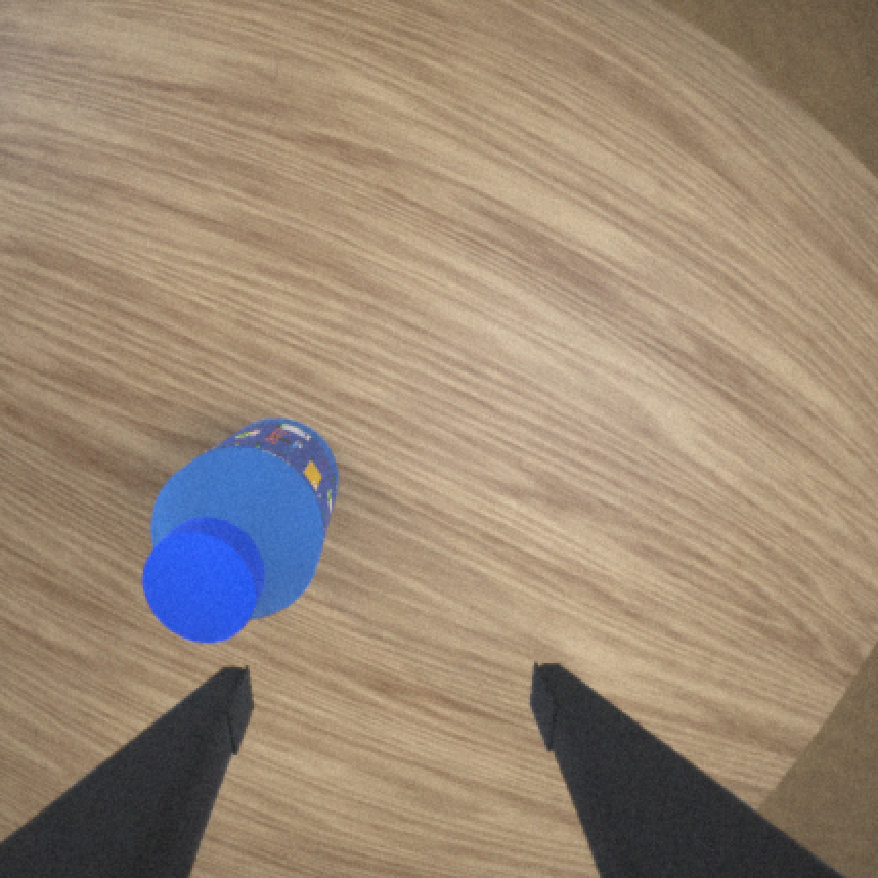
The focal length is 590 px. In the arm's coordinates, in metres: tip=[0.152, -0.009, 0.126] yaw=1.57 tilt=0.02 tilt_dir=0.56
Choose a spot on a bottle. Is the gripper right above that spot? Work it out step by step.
Bottle: pixel (240, 531)
Spot straight below the gripper: (385, 510)
Gap right in the picture: about -0.038 m
Gap up in the picture: about 0.026 m, ignoring height (the point only appears below the landing spot because of the viewpoint)
Picture right, in the arm's axes = (cos(yaw), sin(yaw)) = (cos(1.57), sin(1.57)) = (0.001, 1.000)
Picture up, in the arm's axes = (-sin(yaw), cos(yaw)) = (-1.000, 0.001)
Move = gap right * picture right + gap up * picture up = -0.038 * (0.001, 1.000) + 0.026 * (-1.000, 0.001) = (-0.026, -0.038) m
Target = tip + move = (0.152, -0.009) + (-0.026, -0.038) = (0.126, -0.047) m
Distance to move = sqrt((-0.026)^2 + (-0.038)^2) = 0.046 m
Lined up (within 0.02 m)? 0.046 >= 0.02, so no
